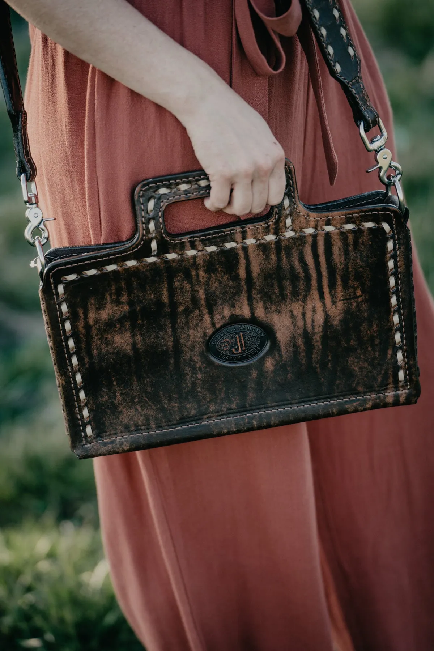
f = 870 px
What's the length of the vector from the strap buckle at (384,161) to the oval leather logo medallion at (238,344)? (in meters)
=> Just about 0.211 m.
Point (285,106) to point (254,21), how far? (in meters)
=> Estimated: 0.082 m.
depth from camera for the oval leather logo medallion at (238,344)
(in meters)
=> Maybe 0.787 m.
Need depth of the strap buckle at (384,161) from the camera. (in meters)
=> The depth is 0.787 m.
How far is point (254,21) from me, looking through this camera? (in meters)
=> That's 0.758 m.
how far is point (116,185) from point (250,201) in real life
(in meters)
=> Close to 0.121 m.
